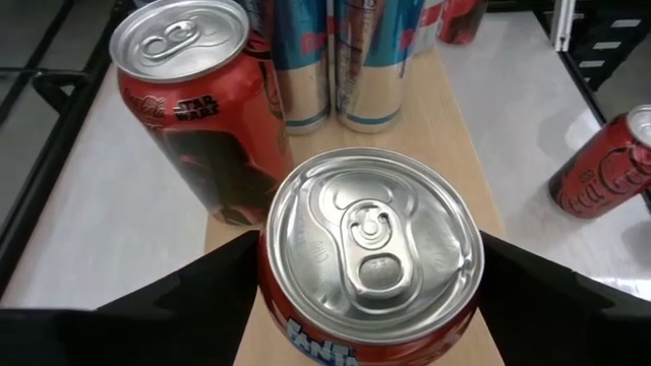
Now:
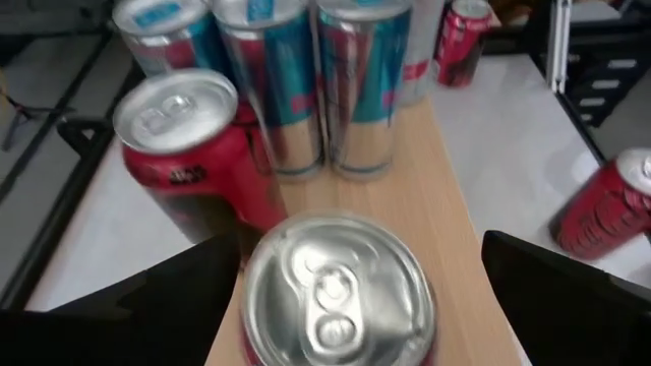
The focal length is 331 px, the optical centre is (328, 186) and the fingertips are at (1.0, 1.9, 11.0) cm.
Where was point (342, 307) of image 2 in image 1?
[383, 244]
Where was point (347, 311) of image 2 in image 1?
[389, 248]
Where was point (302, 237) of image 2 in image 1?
[327, 174]
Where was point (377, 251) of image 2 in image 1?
[412, 187]
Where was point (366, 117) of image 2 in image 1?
[380, 61]
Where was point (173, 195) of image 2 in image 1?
[177, 132]
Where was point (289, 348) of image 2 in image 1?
[325, 293]
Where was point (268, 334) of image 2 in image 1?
[298, 280]
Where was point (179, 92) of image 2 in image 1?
[183, 17]
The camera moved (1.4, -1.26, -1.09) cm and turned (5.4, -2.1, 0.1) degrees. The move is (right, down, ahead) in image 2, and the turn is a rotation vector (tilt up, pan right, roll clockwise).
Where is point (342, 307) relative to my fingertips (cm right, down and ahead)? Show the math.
Match in image 1: (383, 244)
Lens distortion: small
Corrected for the turn = (383, 244) rotated by (-5.4, 2.1, -0.1) degrees = (397, 277)
Shift in x = 397 − 342 = 55 px
Pixels from centre = 397 − 328 = 69 px
Depth = (focal length × move right − pixels from centre × move ahead) / shift = (331 × 1.4 − 69 × (-1.09)) / 55 = (463.4 − (-75.21)) / 55 = 538.61 / 55 = 9.8 cm
Right of the camera = (x − centre x) × depth / focal length = (342 − 328) × 9.8 / 331 = 0.4 cm
Down from the camera = (y − centre y) × depth / focal length = (307 − 186) × 9.8 / 331 = 3.6 cm
From the fingertips = (right, down, depth) − fingertips = (0.4, 3.6, 9.8) − (1.0, 1.9, 11.0) = (-0.6, 1.7, -1.2) cm
Between the fingers? maybe
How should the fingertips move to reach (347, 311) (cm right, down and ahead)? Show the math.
Match in image 1: (389, 248)
Lens distortion: small
Corrected for the turn = (389, 248) rotated by (-5.4, 2.1, -0.1) degrees = (403, 281)
Shift in x = 403 − 347 = 56 px
Pixels from centre = 403 − 328 = 75 px
Depth = (focal length × move right − pixels from centre × move ahead) / shift = (331 × 1.4 − 75 × (-1.09)) / 56 = (463.4 − (-81.75)) / 56 = 545.15 / 56 = 9.7 cm
Right of the camera = (x − centre x) × depth / focal length = (347 − 328) × 9.7 / 331 = 0.6 cm
Down from the camera = (y − centre y) × depth / focal length = (311 − 186) × 9.7 / 331 = 3.7 cm
From the fingertips = (right, down, depth) − fingertips = (0.6, 3.7, 9.7) − (1.0, 1.9, 11.0) = (-0.4, 1.8, -1.3) cm
Between the fingers? maybe
